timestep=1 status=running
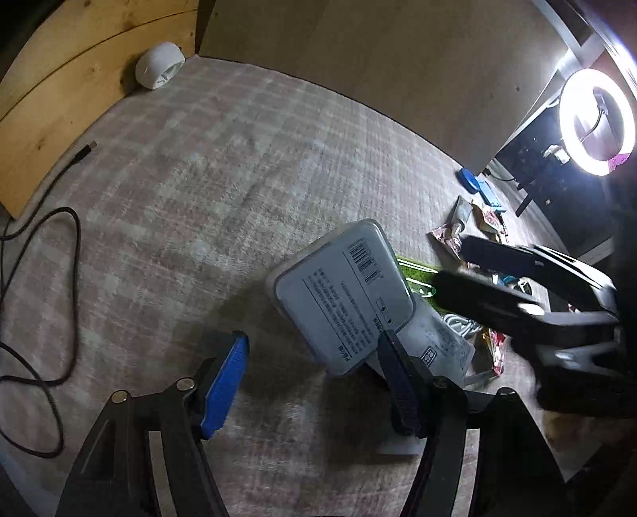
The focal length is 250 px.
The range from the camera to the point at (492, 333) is 193 millimetres.
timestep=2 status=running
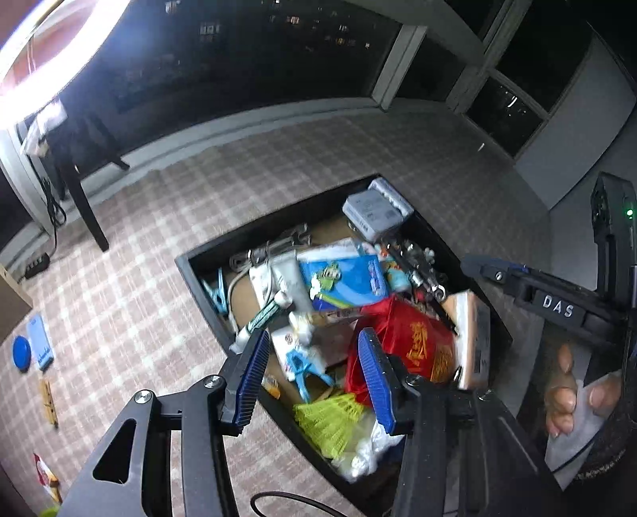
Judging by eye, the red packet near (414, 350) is 197 millimetres from the camera.
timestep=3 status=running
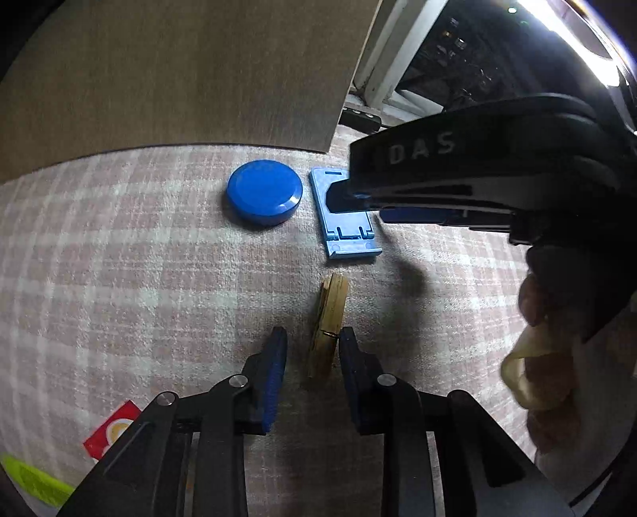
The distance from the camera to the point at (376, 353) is 128 millimetres.
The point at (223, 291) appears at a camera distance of 122 millimetres.
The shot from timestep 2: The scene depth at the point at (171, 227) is 270 millimetres.
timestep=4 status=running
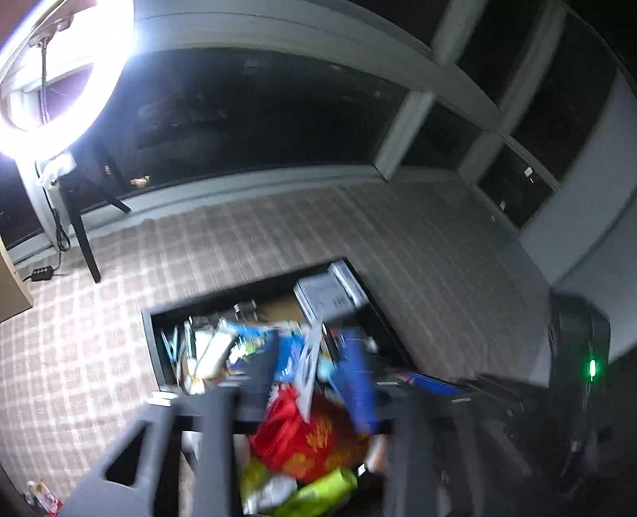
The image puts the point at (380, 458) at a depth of 193 millimetres.
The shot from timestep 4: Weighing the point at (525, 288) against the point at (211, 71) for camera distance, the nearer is the point at (211, 71).
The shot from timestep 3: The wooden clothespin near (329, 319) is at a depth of 120 millimetres.
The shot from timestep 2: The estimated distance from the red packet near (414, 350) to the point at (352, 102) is 622 millimetres.
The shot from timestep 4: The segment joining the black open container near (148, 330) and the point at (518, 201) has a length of 1300 millimetres.
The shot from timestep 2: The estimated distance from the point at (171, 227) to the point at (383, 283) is 264 millimetres.
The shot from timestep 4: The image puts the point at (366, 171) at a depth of 685 millimetres.
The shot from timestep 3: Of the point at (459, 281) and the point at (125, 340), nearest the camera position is the point at (125, 340).
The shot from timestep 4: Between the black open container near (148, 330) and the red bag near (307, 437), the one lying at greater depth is the black open container.
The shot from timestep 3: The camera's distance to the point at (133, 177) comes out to 132 millimetres.
